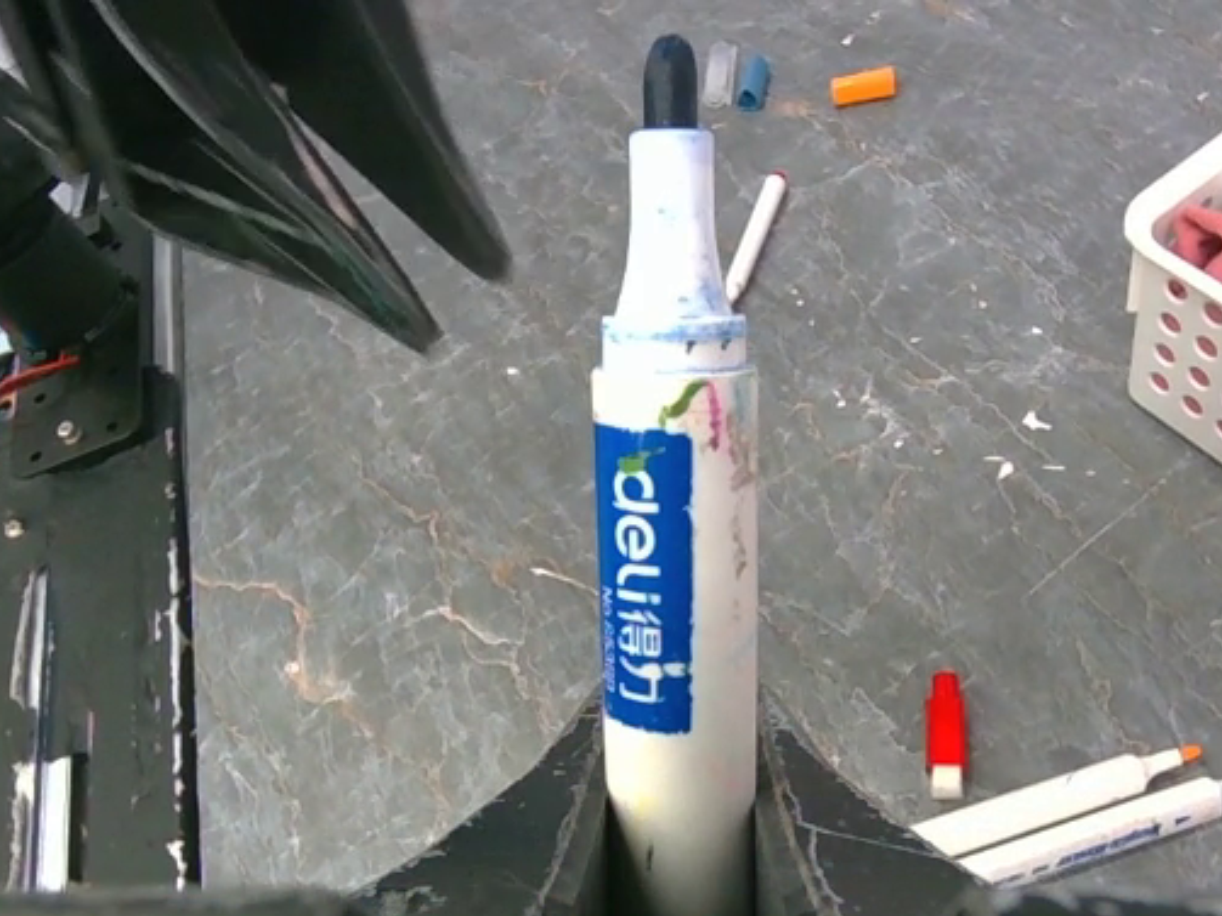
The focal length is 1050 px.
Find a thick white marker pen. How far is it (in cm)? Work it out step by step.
Pixel: (676, 475)
Endpoints: (601, 602), (756, 599)
Span in pixels = √((756 - 601)² + (602 - 599)²) = 155 px
True span ≈ 1.4 cm
Depth = focal length · true span / span in pixels = 1050 · 1.4 / 155 = 9.5 cm
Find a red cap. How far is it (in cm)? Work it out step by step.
Pixel: (948, 705)
Endpoints: (946, 671), (946, 764)
Span in pixels = 764 - 671 = 93 px
True span ≈ 3.2 cm
Depth = focal length · true span / span in pixels = 1050 · 3.2 / 93 = 36.1 cm
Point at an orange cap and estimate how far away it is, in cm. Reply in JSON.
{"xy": [863, 86], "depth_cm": 50.8}
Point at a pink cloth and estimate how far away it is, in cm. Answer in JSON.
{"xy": [1206, 229], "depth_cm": 33.0}
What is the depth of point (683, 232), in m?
0.086
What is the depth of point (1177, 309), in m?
0.336
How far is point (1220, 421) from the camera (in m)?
0.357
